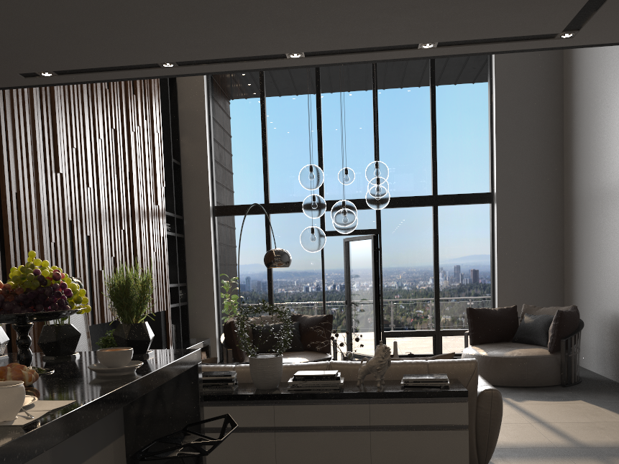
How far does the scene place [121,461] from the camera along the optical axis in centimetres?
221

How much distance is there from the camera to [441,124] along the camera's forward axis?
9873mm

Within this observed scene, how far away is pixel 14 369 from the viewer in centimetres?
153

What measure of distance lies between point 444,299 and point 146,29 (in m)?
7.35

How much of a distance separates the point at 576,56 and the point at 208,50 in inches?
272

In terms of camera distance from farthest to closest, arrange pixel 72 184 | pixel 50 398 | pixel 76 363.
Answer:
pixel 72 184
pixel 76 363
pixel 50 398

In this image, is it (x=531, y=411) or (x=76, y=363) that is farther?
(x=531, y=411)

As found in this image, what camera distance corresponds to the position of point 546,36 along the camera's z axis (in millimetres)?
3644

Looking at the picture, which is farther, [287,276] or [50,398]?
[287,276]

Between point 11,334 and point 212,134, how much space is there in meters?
6.11

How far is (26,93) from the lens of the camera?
499cm

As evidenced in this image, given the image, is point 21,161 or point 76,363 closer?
point 76,363

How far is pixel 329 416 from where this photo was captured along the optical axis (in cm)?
366

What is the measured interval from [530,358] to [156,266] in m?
4.62

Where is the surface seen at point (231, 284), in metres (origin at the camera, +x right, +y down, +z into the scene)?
(-1.24, 0.84, 9.97)

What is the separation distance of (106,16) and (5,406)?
2.37 metres

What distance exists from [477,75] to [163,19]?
7564 mm

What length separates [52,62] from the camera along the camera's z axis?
366cm

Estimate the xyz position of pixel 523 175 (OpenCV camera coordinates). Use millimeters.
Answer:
(3109, -801, 9470)

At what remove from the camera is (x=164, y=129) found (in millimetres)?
9428

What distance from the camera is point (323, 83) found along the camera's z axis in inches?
396

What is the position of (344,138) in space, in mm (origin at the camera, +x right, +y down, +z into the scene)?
(526, -1416, 9980)

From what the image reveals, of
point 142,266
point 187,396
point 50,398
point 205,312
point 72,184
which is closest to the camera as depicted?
point 50,398
